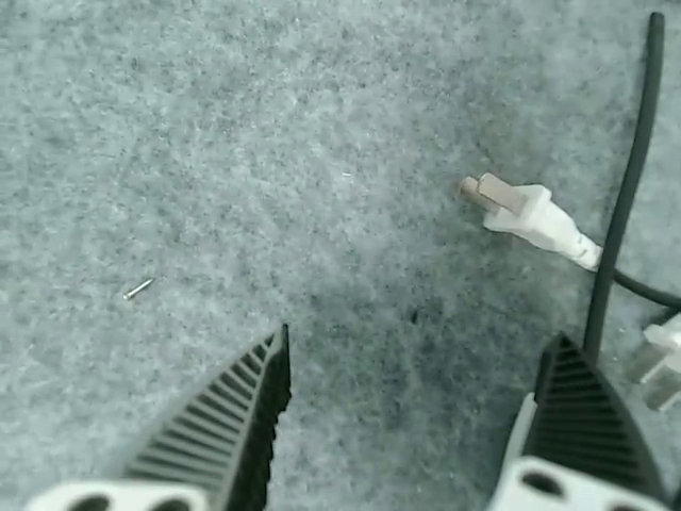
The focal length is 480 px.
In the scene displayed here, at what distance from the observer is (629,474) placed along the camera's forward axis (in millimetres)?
77

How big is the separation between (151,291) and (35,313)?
34 mm

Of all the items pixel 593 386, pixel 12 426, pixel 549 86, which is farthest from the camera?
pixel 549 86

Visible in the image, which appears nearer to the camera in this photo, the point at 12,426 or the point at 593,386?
the point at 593,386

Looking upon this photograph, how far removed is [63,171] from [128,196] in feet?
0.069

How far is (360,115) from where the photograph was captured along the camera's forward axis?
0.159 metres

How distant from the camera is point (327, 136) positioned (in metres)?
0.157

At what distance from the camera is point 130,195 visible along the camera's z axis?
15.0 cm

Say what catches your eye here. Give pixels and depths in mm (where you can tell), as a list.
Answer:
- black cord [623, 192]
- white plug [524, 209]: 141 mm

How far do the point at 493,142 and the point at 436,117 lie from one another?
21 mm

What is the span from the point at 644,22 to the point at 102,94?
0.187 metres

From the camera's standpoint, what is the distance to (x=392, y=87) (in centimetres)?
16.1

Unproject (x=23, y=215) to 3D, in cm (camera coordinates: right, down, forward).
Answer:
(-9.7, -1.2, 14.7)

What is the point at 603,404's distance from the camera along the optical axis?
3.66 inches

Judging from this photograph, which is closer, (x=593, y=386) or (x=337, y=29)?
(x=593, y=386)

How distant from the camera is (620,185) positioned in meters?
0.164

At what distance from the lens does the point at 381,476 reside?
148 millimetres

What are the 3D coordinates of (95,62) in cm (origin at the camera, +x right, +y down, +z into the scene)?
(-7.8, -6.1, 15.3)
